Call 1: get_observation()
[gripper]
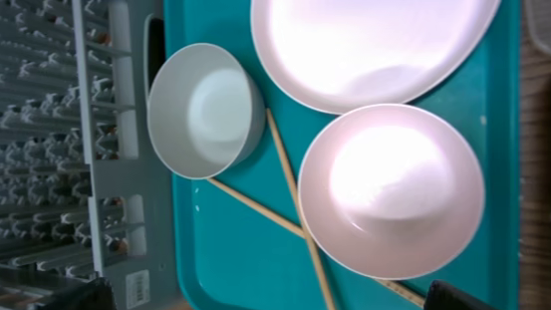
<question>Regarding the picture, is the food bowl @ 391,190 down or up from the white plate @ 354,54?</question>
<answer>Down.</answer>
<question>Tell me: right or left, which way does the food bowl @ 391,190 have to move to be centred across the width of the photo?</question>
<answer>Left.</answer>
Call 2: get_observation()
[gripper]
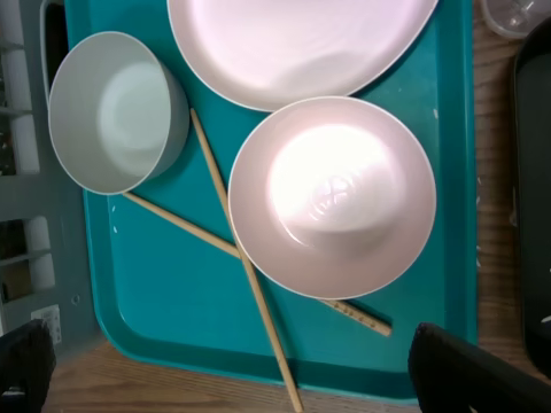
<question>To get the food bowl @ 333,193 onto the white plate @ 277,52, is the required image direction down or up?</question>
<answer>Up.</answer>
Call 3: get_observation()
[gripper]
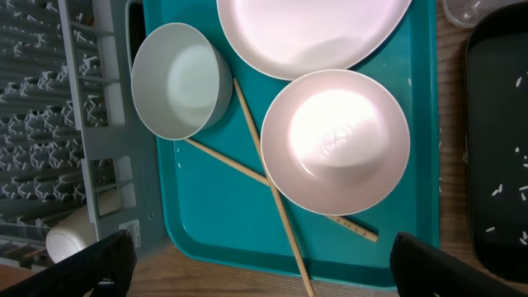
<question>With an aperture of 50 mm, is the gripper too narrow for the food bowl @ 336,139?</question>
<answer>Yes.</answer>
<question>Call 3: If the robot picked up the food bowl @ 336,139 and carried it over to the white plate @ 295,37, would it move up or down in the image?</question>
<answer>Up.</answer>
